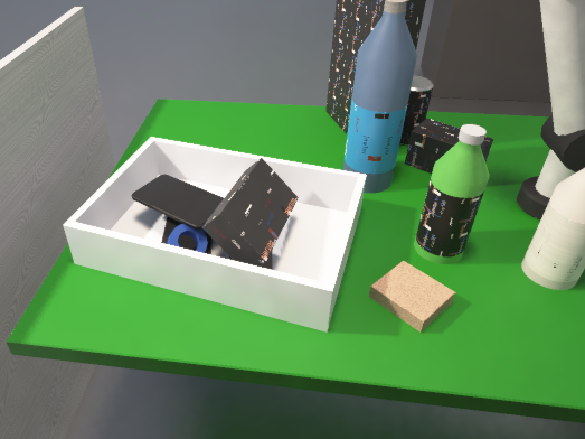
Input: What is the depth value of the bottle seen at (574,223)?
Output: Estimated at 66.3 cm.
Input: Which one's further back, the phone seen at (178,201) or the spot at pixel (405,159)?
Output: My answer is the spot at pixel (405,159).
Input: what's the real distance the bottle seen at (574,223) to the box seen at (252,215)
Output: I get 40.3 cm.
